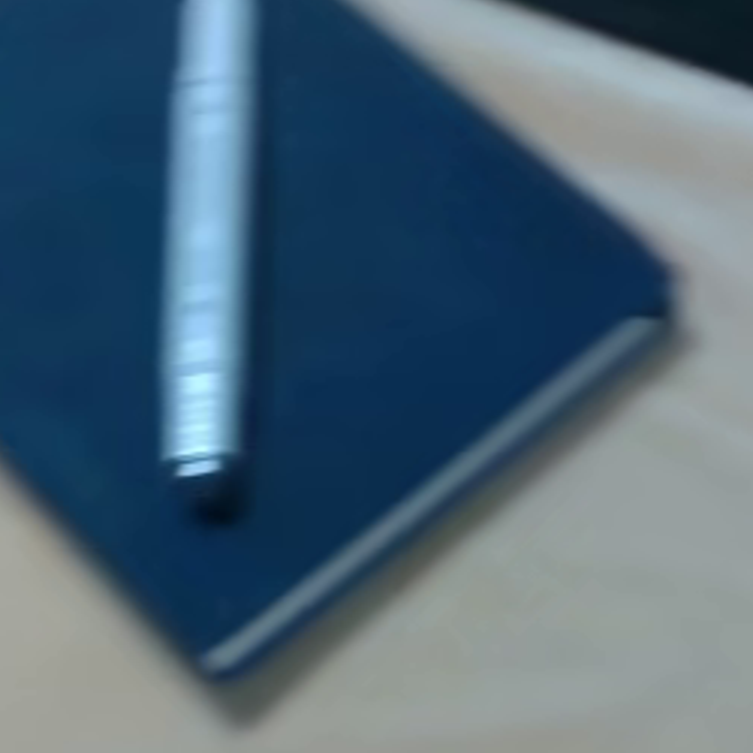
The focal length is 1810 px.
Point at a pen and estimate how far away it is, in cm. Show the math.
Pixel: (209, 182)
Edges: (168, 250), (249, 253)
Apparent span = sqrt((249 - 168)^2 + (253 - 250)^2) = 81 px
True span ≈ 2.1 cm
Distance from the camera = focal length * true span / apparent span = 1810 * 2.1 / 81 = 46.9 cm
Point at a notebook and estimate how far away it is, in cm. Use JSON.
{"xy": [450, 296], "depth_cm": 44.2}
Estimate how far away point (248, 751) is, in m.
0.407
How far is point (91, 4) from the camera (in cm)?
49.4
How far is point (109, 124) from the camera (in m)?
0.474
